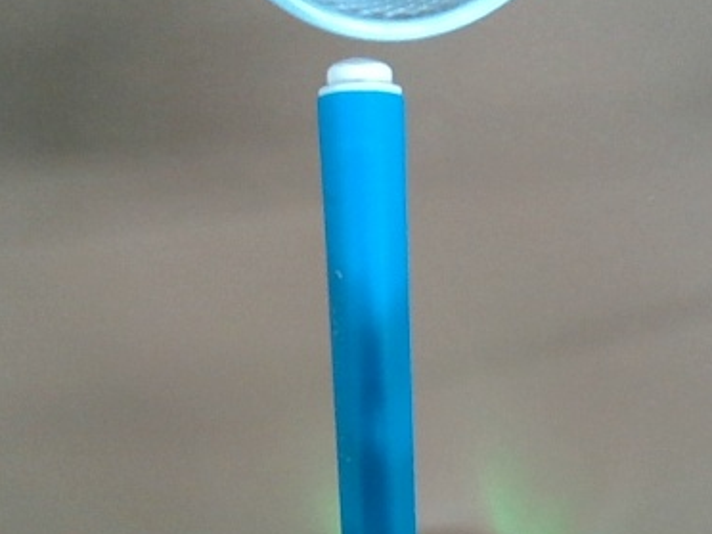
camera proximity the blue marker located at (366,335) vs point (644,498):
blue marker located at (366,335)
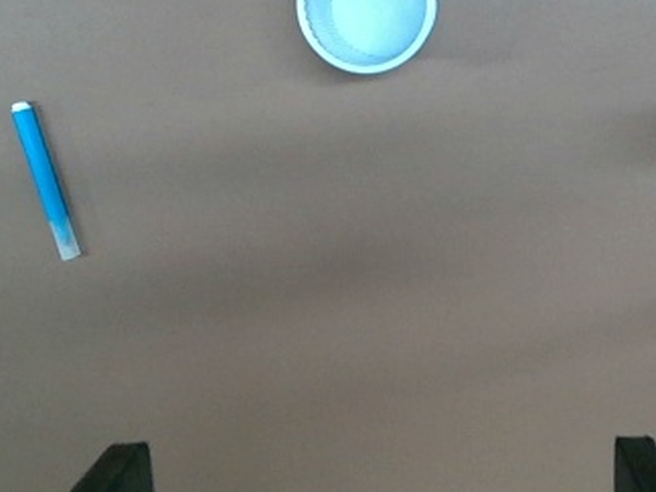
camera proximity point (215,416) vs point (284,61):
point (284,61)
